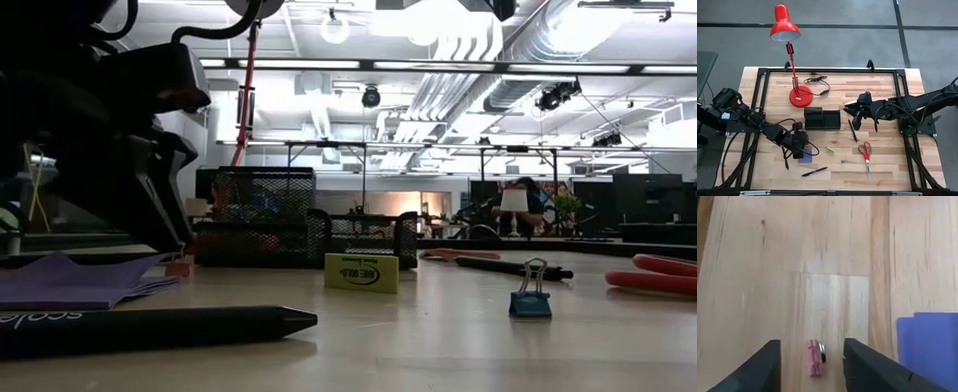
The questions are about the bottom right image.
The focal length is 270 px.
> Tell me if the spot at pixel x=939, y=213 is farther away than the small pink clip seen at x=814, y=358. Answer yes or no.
yes
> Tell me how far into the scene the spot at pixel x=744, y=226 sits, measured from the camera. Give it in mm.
145 mm
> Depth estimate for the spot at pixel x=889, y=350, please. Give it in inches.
5.0 in
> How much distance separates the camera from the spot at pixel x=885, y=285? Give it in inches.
5.4 in
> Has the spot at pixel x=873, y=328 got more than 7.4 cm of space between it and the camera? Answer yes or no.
yes
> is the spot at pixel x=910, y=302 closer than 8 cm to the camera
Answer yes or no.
no
